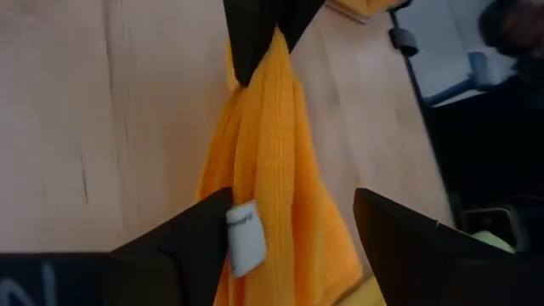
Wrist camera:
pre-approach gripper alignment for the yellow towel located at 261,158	Left 15 mm and up 20 mm.
